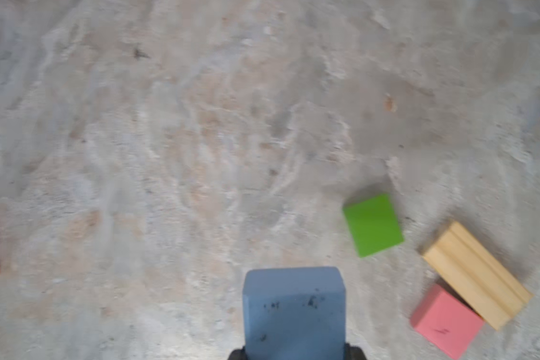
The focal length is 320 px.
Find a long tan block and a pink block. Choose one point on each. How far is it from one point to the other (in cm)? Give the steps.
Long tan block: pixel (475, 274), depth ~ 19.5 cm
Pink block: pixel (446, 322), depth ~ 19.8 cm
Gap in the image plane ~ 3.3 cm
Depth gap = 19.8 - 19.5 = 0.3 cm
Total distance = sqrt(gap in the image plane**2 + depth gap**2) = sqrt(3.3**2 + 0.3**2) = 3.3 cm
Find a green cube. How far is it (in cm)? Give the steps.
Pixel: (372, 225)
Edges: (364, 199), (382, 250)
Size in the image = sqrt((382 - 364)**2 + (250 - 199)**2) = 54 px
Physical size ~ 3.2 cm
Distance from the camera = focal length * physical size / size in the image = 320 * 3.2 / 54 = 19.0 cm
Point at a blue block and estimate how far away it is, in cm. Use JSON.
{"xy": [295, 322], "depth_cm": 8.9}
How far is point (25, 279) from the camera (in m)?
0.241
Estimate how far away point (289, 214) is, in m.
0.220
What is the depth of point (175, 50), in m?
0.226
